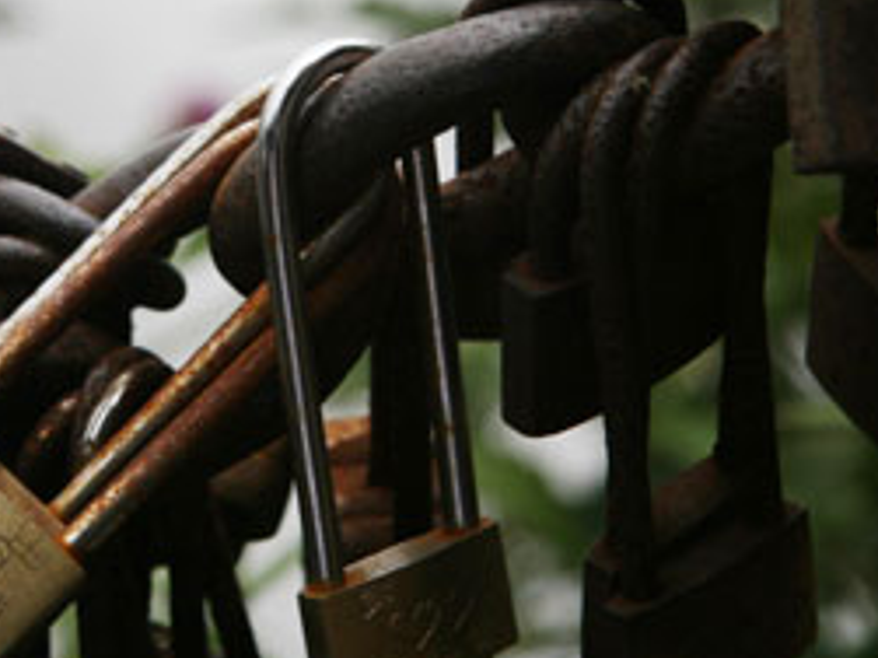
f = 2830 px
Q1. Let me know the length of the padlock shackle at x=295, y=295.
A1. At full length, the padlock shackle at x=295, y=295 measures close to 72mm.

Q2. How far away does the padlock shackle at x=295, y=295 sit from the point where this was shot?
A2. The depth at the padlock shackle at x=295, y=295 is 399mm.

